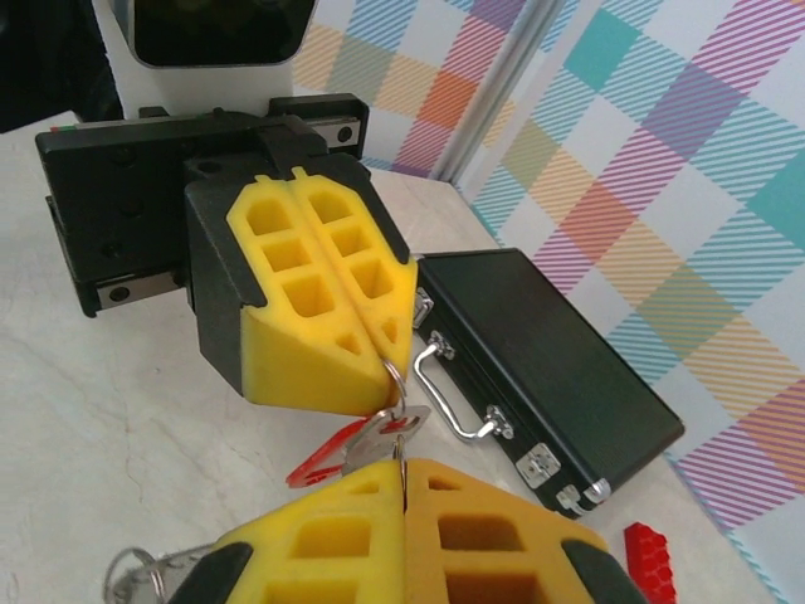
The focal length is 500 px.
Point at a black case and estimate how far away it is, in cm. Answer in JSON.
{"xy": [588, 422], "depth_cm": 45.5}
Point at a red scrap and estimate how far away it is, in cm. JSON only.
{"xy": [647, 546], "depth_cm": 44.1}
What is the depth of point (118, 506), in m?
0.30
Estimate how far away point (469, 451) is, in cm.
45.6
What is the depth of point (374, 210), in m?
0.14
